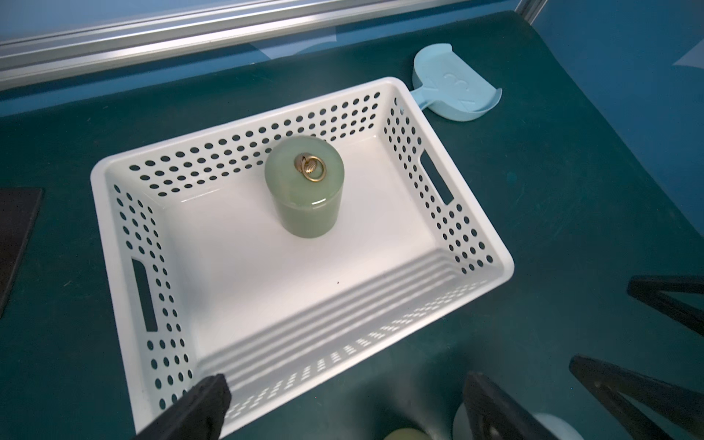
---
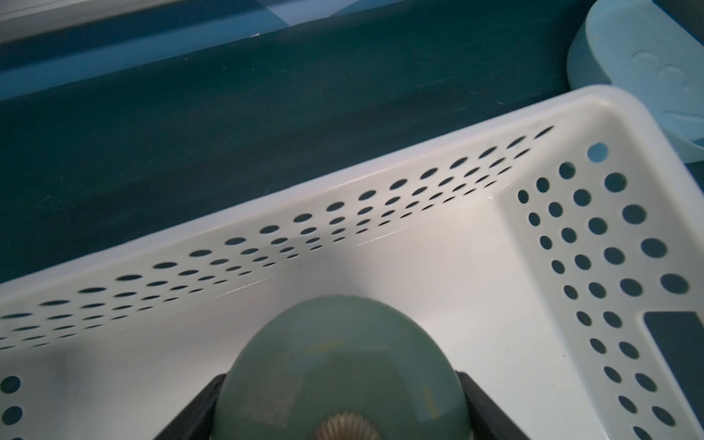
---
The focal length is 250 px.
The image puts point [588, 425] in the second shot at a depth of 0.146 meters.
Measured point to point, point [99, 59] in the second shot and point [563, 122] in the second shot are 0.309 meters apart.
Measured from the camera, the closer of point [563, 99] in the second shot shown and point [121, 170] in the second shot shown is point [563, 99] in the second shot shown.
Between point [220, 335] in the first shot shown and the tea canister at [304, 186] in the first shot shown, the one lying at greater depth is point [220, 335] in the first shot shown.
